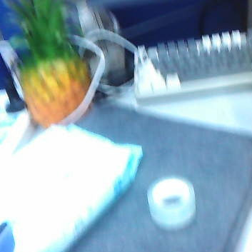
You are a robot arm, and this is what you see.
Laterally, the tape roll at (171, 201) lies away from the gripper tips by 0.013 m to the right.
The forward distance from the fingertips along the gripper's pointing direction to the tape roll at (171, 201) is 0.161 m.
